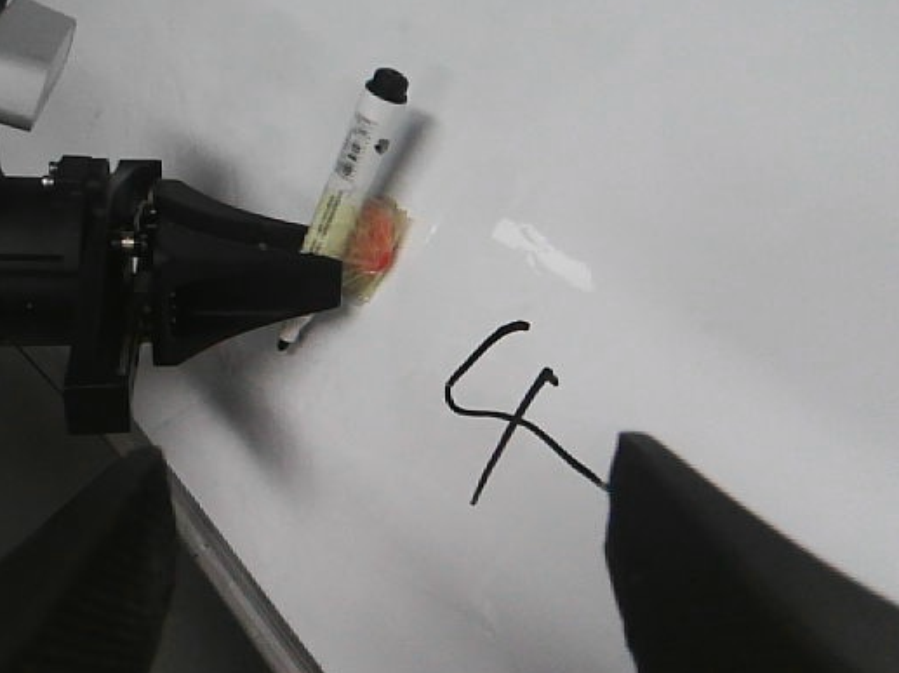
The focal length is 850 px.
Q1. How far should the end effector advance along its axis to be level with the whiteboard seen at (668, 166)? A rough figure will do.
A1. 152 mm

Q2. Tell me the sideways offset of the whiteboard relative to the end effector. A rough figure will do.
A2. 85 mm right

